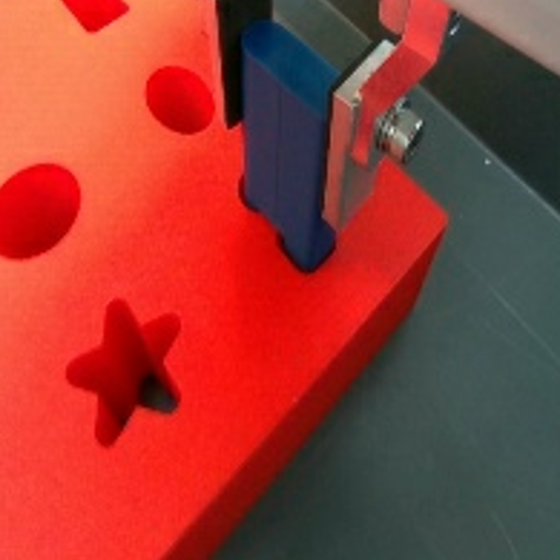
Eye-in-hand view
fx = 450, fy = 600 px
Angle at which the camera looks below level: 60°
